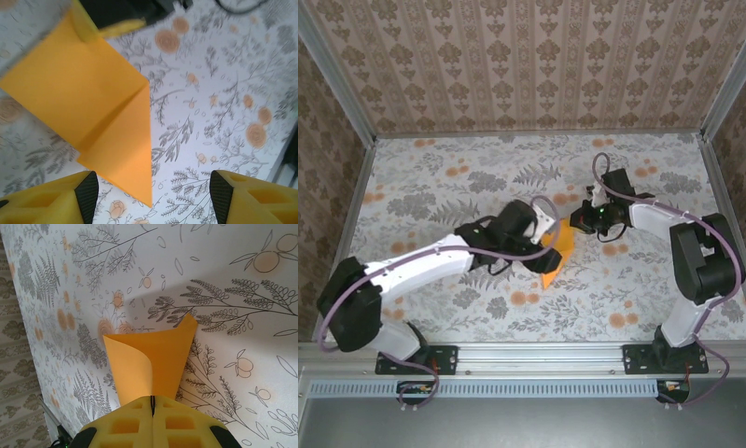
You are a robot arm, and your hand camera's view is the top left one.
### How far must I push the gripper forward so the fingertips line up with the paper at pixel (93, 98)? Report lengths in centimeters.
9.5 centimeters.

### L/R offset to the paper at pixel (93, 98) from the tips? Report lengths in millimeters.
58 millimeters left.

